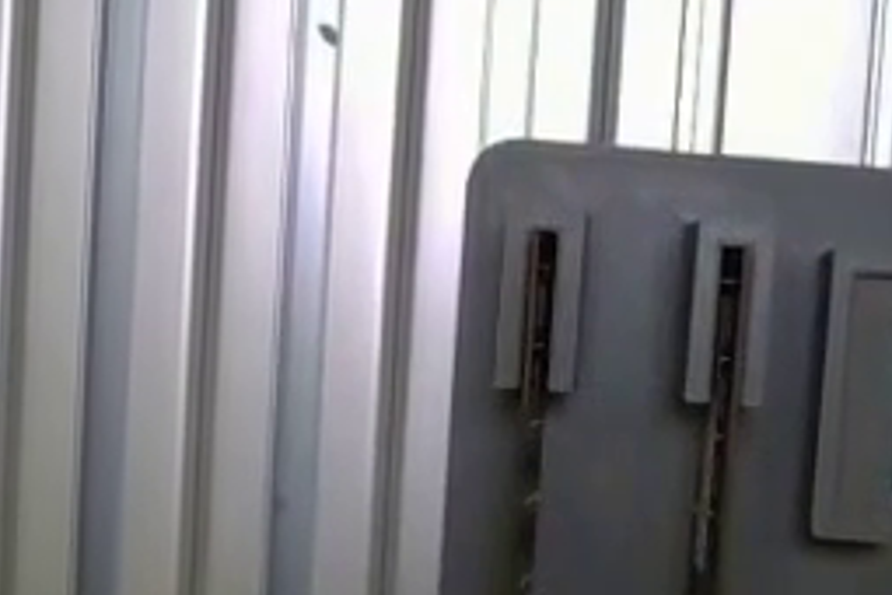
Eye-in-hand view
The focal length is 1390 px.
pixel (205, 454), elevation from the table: 0.0 inches.
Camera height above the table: 11.4 inches.
